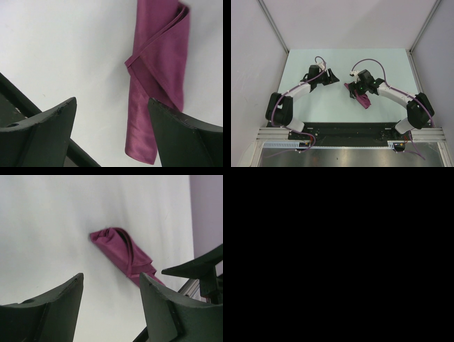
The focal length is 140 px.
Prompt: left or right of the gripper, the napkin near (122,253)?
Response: Right

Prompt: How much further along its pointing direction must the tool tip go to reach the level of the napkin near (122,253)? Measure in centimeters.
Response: 10.0 cm

